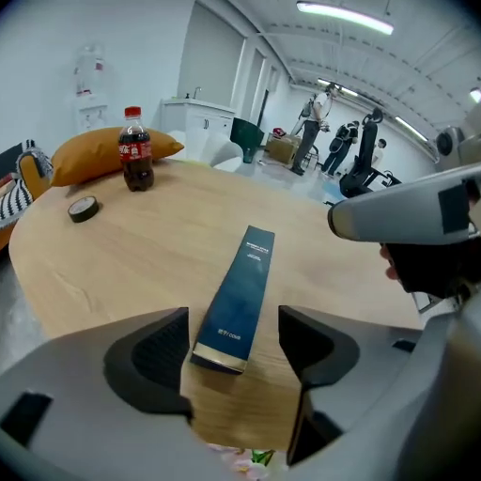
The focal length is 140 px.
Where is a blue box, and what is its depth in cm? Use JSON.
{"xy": [238, 292], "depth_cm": 13.0}
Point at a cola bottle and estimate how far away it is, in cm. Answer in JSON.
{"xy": [134, 149], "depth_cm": 18.6}
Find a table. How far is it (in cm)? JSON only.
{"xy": [122, 253], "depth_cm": 14.8}
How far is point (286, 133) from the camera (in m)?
3.21
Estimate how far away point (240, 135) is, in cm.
203.6
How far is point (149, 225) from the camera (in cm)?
18.8
